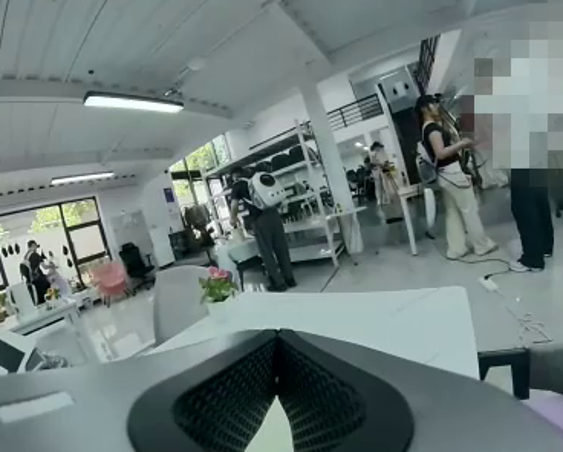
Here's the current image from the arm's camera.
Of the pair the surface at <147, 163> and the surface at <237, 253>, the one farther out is the surface at <147, 163>.
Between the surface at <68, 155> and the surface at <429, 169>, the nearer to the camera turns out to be the surface at <429, 169>.
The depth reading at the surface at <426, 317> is 0.40 meters.
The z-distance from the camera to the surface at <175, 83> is 2.50 meters.
